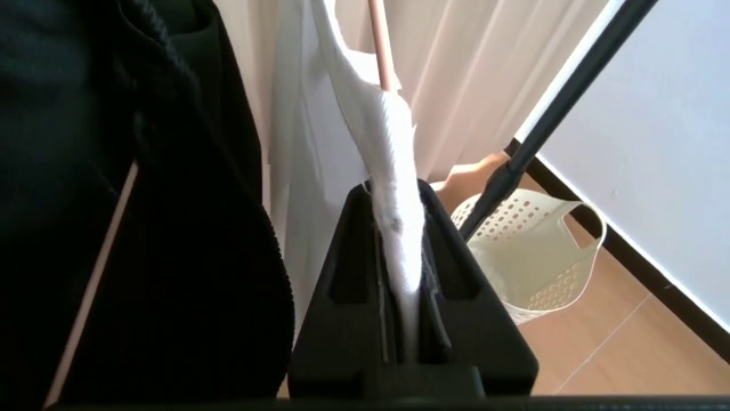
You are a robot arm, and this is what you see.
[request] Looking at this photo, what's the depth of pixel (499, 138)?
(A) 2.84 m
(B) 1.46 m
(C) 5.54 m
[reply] (B) 1.46 m
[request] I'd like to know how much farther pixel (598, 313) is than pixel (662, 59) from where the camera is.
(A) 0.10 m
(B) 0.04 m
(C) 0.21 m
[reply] (C) 0.21 m
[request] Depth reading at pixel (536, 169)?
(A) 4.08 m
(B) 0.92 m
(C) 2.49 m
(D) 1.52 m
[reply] (D) 1.52 m
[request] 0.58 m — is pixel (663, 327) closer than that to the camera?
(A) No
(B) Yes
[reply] (A) No
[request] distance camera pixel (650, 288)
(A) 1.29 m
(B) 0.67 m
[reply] (A) 1.29 m
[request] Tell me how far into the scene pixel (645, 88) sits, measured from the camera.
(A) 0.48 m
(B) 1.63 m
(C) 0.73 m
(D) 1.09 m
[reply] (D) 1.09 m
